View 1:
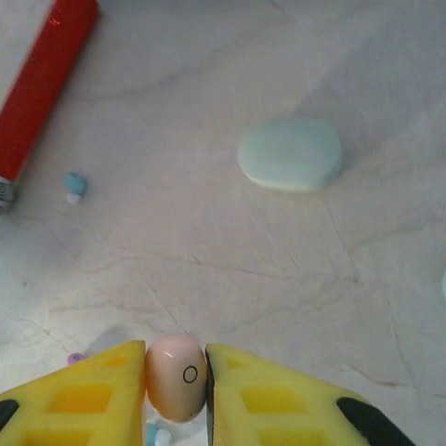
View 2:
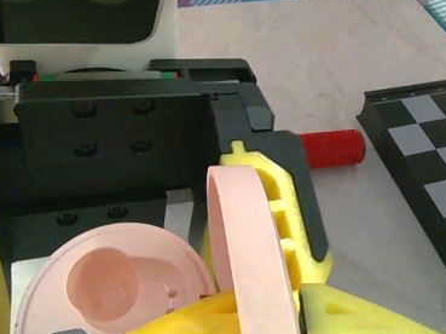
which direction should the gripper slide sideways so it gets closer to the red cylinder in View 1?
Left
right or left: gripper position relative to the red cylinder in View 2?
Left
